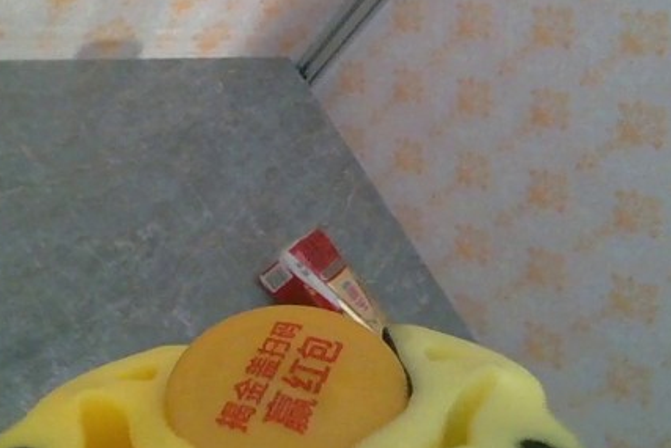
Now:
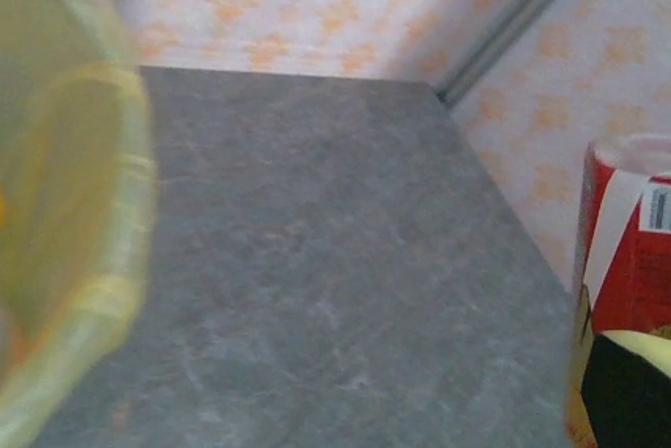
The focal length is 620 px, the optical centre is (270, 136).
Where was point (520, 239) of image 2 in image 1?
[380, 215]
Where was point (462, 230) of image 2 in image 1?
[324, 212]
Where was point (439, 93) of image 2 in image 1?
[300, 68]
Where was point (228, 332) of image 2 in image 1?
[73, 359]
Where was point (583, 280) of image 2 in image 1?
moved
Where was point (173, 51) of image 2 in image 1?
[1, 42]
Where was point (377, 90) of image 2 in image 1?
[236, 69]
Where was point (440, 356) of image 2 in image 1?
hidden
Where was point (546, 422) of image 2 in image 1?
hidden
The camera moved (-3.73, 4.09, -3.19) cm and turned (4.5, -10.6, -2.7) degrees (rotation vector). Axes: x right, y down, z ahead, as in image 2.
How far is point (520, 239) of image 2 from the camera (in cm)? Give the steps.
Same point in image 1: (380, 215)
Lens distortion: small
Corrected for the turn = (380, 215) rotated by (-4.5, 10.6, 2.7) degrees = (501, 279)
Disparity in y = 279 - 239 = 40 px
Pixels from centre = 279 - 136 = 143 px
Depth = (focal length * move down - pixels from centre * move ahead) / disparity = (620 * 4.09 - 143 * (-3.19)) / 40 = (2535.8 - (-456.17)) / 40 = 2991.97 / 40 = 74.8 cm
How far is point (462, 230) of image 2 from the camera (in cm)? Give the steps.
Same point in image 1: (324, 212)
Lens distortion: small
Corrected for the turn = (324, 212) rotated by (-4.5, 10.6, 2.7) degrees = (439, 271)
Disparity in y = 271 - 230 = 41 px
Pixels from centre = 271 - 136 = 135 px
Depth = (focal length * move down - pixels from centre * move ahead) / disparity = (620 * 4.09 - 135 * (-3.19)) / 41 = (2535.8 - (-430.65)) / 41 = 2966.45 / 41 = 72.4 cm
